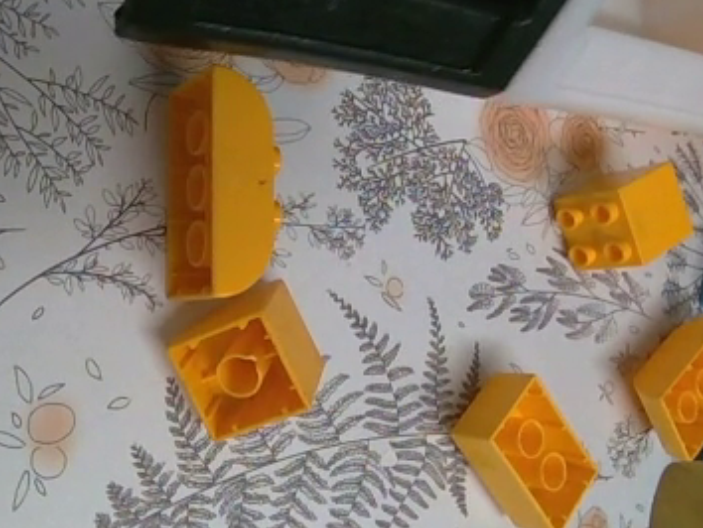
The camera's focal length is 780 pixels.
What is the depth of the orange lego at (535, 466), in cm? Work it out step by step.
Physical size ≈ 5.3 cm
Endpoints: (483, 390), (571, 517)
Apparent size = sqrt((571 - 483)^2 + (517 - 390)^2) = 155 px
Distance = focal length * physical size / apparent size = 780 * 5.3 / 155 = 26.7 cm
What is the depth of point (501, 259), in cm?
30.0
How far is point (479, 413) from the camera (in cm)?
26.9
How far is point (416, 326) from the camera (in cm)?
27.5
